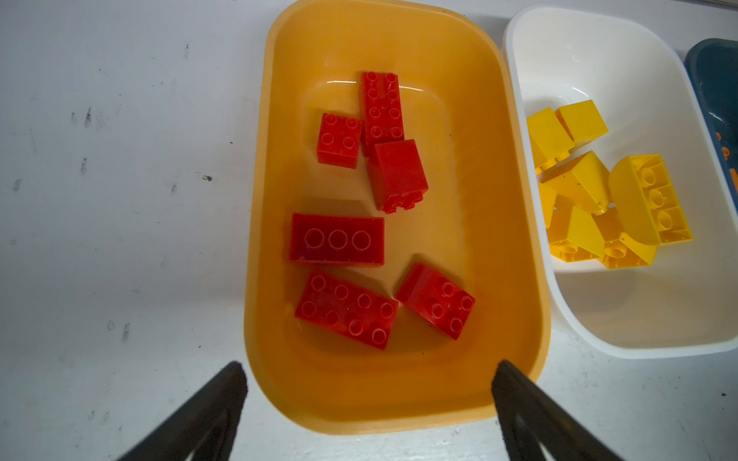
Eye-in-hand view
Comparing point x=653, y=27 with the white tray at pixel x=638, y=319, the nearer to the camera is the white tray at pixel x=638, y=319.
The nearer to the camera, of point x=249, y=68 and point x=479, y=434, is point x=479, y=434.
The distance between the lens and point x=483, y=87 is 19.5cm.
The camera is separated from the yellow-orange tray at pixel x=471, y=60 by 19.7cm.
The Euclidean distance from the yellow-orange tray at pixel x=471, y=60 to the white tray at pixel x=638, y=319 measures 22.9cm.
